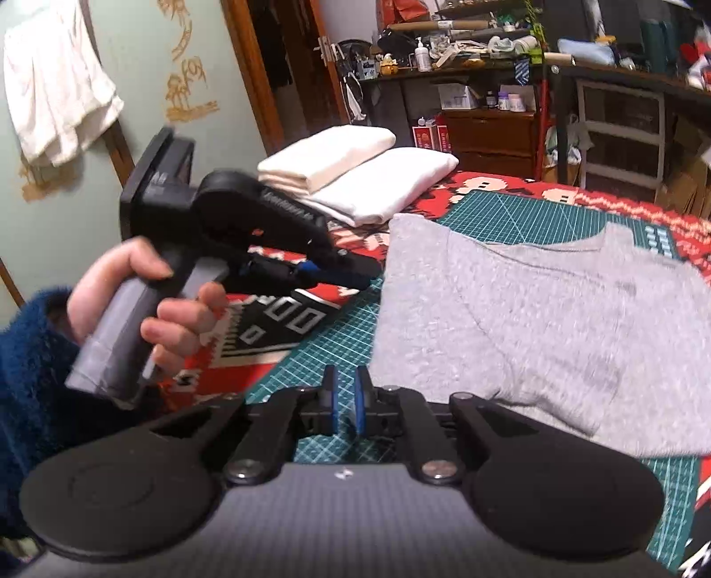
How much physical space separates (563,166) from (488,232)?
1.148 meters

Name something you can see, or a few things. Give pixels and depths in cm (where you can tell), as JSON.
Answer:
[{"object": "green cutting mat", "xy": [337, 342], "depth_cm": 25.6}, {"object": "blue fuzzy sleeve", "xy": [31, 378]}]

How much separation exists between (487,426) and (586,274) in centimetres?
24.7

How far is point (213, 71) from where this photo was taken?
130.9cm

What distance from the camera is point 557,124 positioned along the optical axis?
1004mm

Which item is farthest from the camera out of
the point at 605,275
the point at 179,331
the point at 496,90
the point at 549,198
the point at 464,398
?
the point at 496,90

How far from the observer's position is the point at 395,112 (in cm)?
215.5

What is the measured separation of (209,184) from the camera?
15.8 cm

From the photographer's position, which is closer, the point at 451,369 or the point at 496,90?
the point at 451,369

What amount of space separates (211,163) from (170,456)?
5.717 feet

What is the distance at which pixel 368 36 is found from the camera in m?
1.836

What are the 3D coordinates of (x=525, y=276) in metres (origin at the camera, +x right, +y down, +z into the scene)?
(0.157, -0.015, 0.258)

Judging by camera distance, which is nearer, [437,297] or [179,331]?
[179,331]

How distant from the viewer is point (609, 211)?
0.336 m

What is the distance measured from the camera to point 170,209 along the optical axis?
0.520ft

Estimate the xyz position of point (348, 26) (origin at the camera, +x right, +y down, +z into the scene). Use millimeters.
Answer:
(20, -2018, 1873)

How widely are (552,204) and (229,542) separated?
18.82 inches

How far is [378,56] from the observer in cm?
170.6
